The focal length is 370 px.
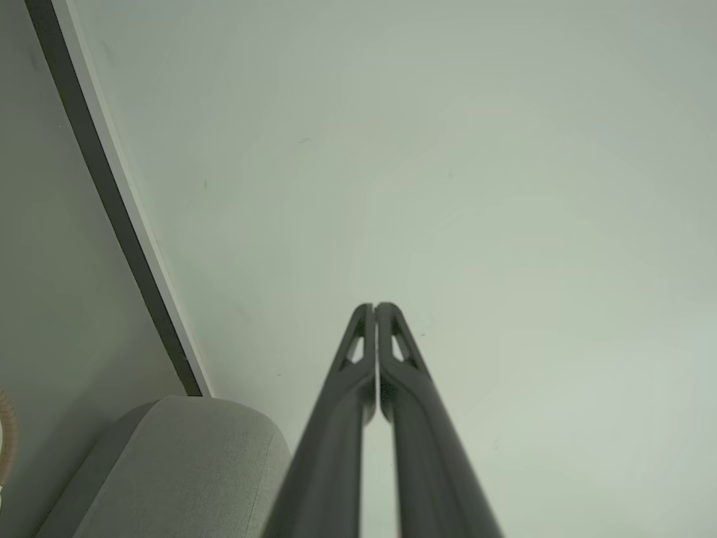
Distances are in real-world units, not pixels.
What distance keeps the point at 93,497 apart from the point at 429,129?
29.33 inches

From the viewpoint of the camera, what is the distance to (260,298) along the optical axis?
0.771 meters

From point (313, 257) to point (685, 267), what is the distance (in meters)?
0.716

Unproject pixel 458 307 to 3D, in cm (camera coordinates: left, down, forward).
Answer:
(-20.9, 8.0, 75.2)

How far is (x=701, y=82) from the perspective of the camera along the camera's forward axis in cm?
50.7

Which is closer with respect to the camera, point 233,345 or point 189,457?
point 189,457

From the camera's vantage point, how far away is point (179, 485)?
1.706 ft

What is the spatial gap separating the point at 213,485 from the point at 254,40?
0.649 meters

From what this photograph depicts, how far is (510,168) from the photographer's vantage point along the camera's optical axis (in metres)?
0.596

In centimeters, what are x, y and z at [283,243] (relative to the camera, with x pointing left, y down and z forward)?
(14.2, -4.9, 69.5)

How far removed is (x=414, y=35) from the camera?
1.665ft

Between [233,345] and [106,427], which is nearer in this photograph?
[106,427]

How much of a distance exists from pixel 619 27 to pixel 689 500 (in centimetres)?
151.8

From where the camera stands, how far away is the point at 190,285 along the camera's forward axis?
76.3 cm

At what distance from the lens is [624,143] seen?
0.563m

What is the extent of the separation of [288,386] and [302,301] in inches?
11.16

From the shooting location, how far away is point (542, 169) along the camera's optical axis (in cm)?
59.3

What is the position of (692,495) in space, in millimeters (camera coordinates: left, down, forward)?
(-1130, 766, 1111)

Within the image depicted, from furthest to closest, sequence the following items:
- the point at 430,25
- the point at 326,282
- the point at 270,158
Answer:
the point at 326,282, the point at 270,158, the point at 430,25

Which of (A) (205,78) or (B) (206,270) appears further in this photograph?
(B) (206,270)

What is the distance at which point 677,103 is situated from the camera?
1.725ft

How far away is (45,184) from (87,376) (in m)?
0.330

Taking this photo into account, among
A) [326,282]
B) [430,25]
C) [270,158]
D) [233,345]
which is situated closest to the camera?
[430,25]
